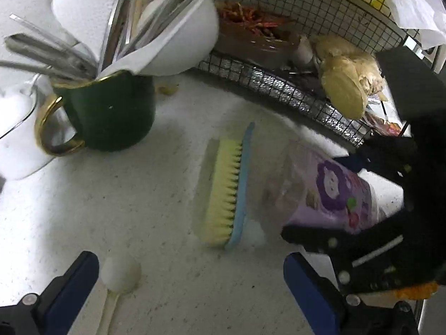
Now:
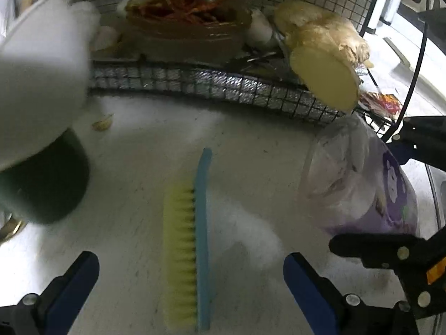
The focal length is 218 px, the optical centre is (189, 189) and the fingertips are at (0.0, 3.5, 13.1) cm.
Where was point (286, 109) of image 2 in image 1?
[312, 113]
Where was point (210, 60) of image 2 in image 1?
[264, 64]
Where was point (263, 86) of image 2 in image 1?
[298, 93]
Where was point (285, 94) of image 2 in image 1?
[313, 102]
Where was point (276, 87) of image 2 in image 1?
[307, 96]
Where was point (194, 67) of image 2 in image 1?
[253, 66]
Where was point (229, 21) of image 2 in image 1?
[282, 39]
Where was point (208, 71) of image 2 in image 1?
[261, 72]
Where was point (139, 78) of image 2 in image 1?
[208, 63]
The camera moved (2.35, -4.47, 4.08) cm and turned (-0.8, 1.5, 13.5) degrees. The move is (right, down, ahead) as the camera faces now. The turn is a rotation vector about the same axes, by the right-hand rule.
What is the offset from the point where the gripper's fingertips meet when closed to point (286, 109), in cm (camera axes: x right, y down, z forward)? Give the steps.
Match in image 1: (312, 113)
Lens distortion: too large to triangulate
Depth ≈ 16.2 cm
Right of the camera ≈ 8.2 cm
Down from the camera ≈ -6.7 cm
Offset = (right, down, depth) - fingertips = (8.2, -6.7, 16.2) - (0.0, 3.5, 13.1) = (8.2, -10.2, 3.1) cm
Between the fingers? no
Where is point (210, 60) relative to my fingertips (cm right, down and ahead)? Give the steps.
Match in image 1: (264, 64)
Lens distortion: too large to triangulate
Depth ≈ 14.0 cm
Right of the camera ≈ 1.5 cm
Down from the camera ≈ -9.5 cm
Offset = (right, down, depth) - fingertips = (1.5, -9.5, 14.0) - (0.0, 3.5, 13.1) = (1.5, -13.0, 0.9) cm
Between the fingers? no
